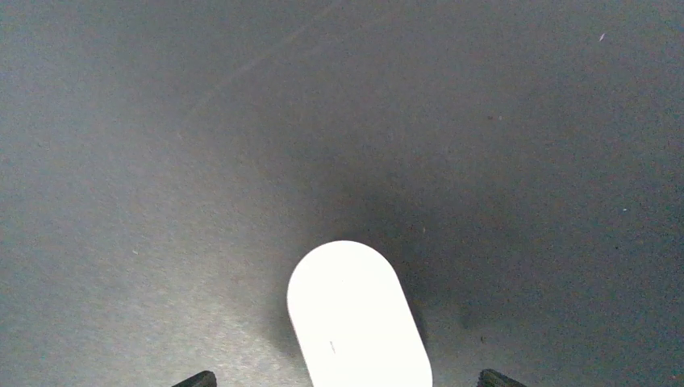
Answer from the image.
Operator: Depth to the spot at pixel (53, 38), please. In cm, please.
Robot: 15.9 cm
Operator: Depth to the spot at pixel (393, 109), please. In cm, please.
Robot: 14.3 cm
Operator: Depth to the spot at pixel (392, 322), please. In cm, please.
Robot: 13.0 cm
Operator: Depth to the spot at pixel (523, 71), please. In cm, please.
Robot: 14.0 cm
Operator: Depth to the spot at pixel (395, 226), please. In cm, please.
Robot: 13.8 cm
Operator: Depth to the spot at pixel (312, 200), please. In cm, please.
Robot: 14.2 cm
